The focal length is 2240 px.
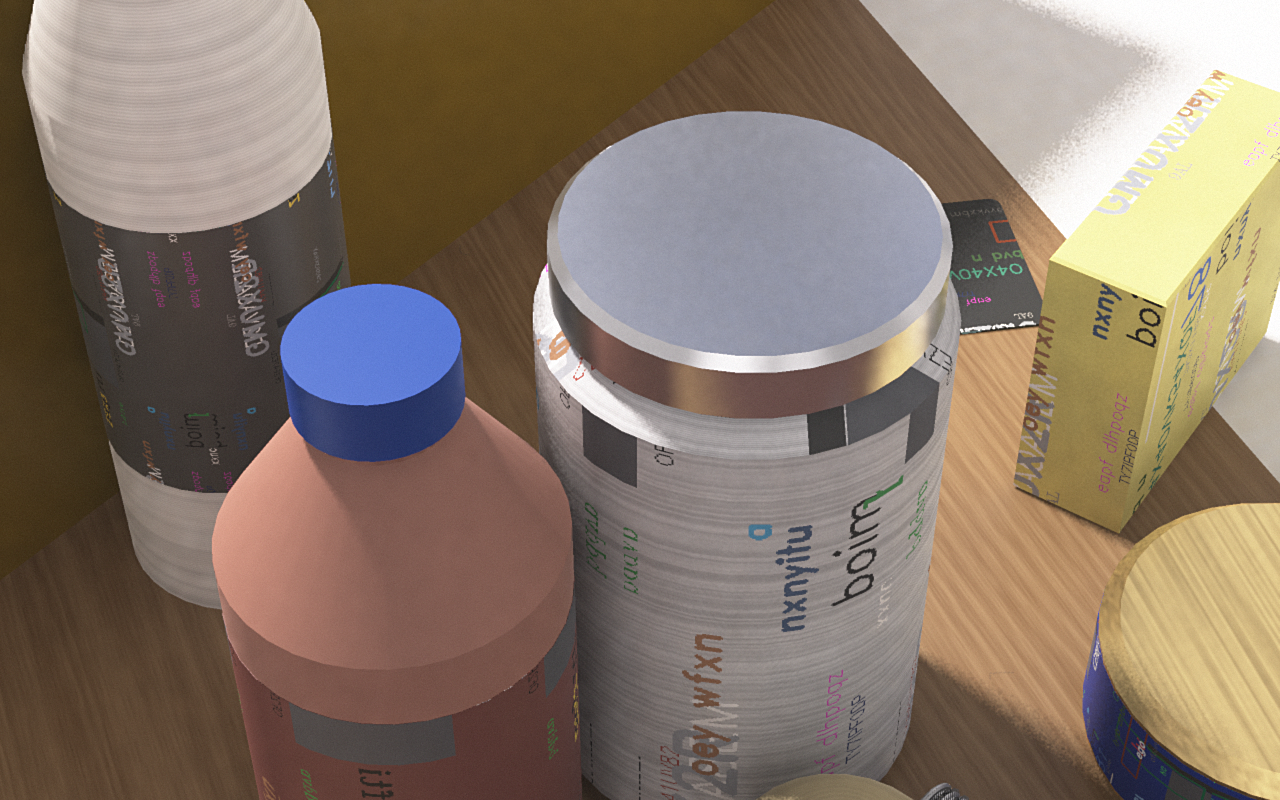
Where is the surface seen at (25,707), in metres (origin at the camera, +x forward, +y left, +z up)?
(0.508, 0.139, -0.070)

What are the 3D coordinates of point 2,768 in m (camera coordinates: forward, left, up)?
(0.496, 0.141, -0.081)

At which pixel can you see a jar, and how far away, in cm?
(746,448), 39.6 cm

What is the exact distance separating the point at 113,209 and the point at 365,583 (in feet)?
0.373

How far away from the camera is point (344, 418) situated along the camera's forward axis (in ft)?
1.198

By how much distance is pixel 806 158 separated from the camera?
42.6 centimetres

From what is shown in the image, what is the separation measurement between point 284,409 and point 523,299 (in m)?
0.131

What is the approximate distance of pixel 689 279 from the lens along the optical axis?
40.0 cm

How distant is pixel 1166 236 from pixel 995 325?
9.4cm

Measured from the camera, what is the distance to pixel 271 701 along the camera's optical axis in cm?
40.0

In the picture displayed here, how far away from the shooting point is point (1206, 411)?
573mm

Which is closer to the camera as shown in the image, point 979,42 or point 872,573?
point 872,573

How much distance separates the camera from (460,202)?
2.038ft

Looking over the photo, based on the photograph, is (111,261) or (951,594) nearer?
(111,261)

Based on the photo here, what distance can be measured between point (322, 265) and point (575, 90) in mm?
183

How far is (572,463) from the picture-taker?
0.420 m

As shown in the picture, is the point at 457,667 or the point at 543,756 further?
the point at 543,756

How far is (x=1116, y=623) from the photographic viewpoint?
18.91 inches
